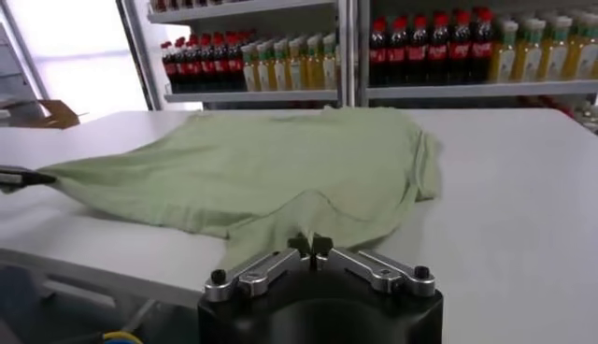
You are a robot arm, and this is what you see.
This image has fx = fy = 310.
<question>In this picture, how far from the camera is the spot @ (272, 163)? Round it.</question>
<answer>53 cm</answer>
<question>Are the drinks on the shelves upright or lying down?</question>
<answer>Upright</answer>
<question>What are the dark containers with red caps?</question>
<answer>Bottles</answer>
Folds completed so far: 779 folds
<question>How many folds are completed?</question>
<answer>779 folds</answer>
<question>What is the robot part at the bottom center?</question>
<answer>Gripper</answer>
